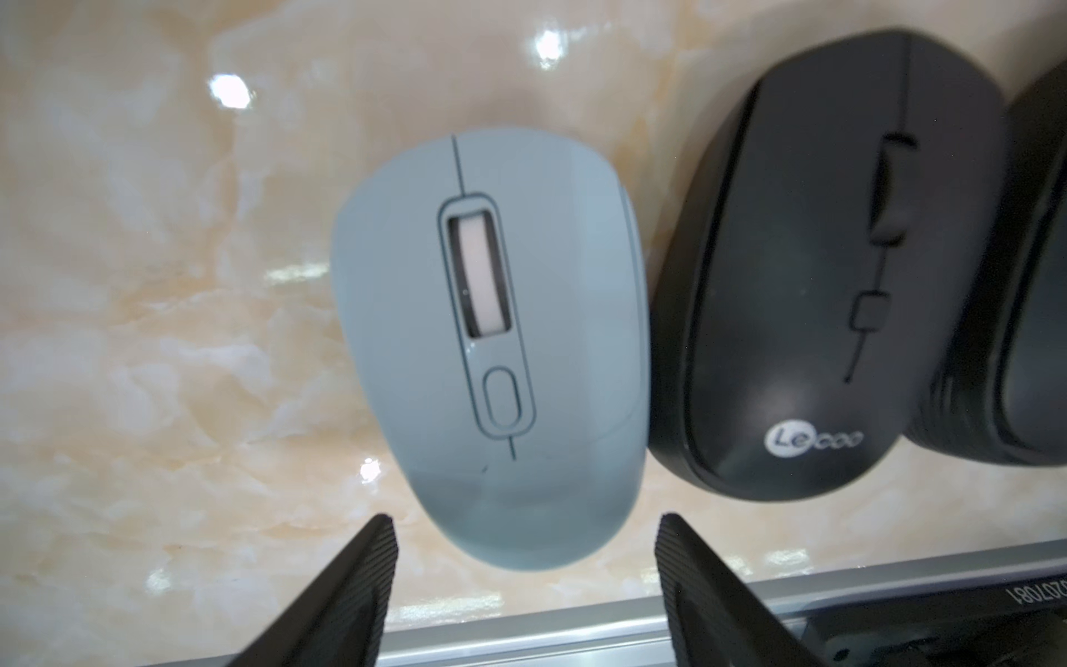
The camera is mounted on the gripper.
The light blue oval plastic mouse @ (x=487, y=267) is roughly 5 centimeters across.
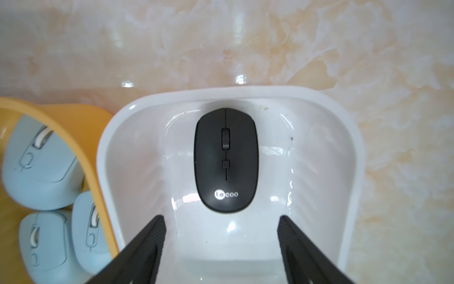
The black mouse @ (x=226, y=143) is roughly 5 centimeters across.
